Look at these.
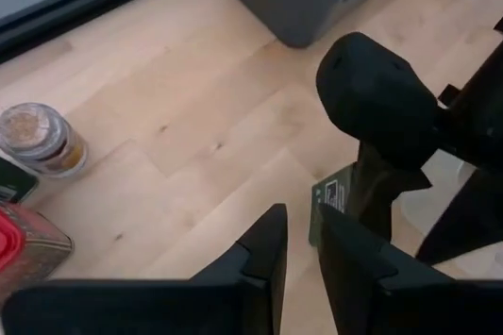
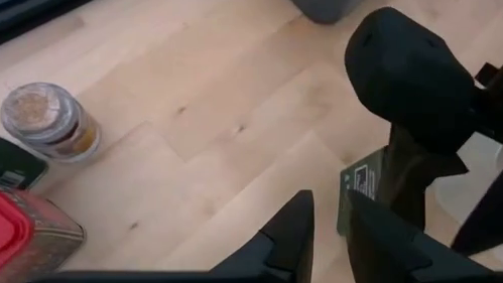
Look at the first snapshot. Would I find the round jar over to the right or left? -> Left.
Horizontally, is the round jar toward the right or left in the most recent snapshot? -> Left.
